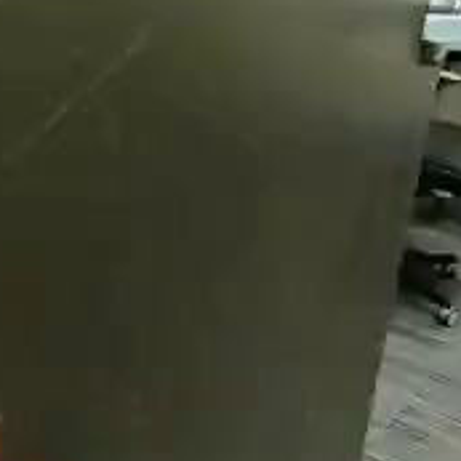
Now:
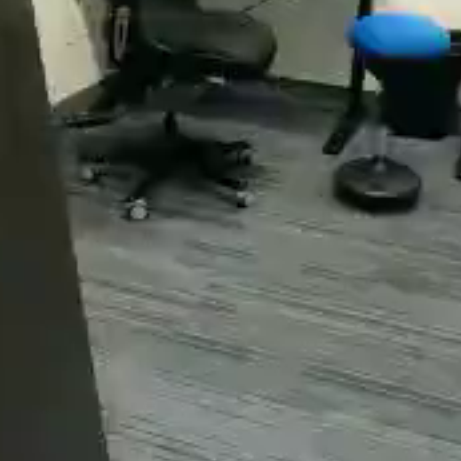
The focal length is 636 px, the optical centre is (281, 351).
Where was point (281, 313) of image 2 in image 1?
out of view
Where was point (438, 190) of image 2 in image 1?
out of view
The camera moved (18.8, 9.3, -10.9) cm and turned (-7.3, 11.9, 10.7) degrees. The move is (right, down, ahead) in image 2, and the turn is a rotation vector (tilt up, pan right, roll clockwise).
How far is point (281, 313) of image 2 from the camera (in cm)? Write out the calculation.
In image 1: out of view, so can't triangulate
Estimated depth ≈ 179.5 cm
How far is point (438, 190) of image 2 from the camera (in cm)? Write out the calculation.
In image 1: out of view, so can't triangulate
Estimated depth ≈ 243.5 cm
